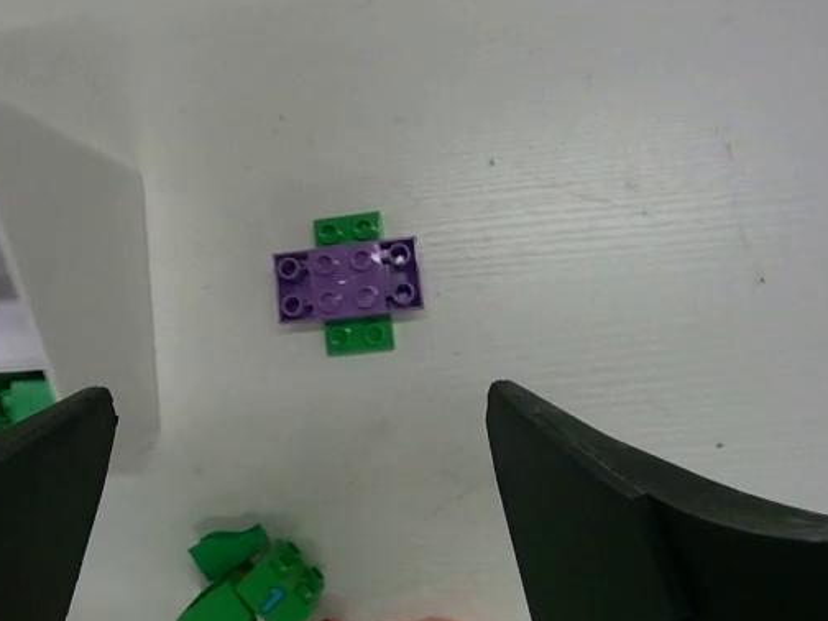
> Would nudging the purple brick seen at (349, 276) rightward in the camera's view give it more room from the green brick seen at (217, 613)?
yes
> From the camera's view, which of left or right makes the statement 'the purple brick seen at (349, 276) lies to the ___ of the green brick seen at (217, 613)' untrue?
left
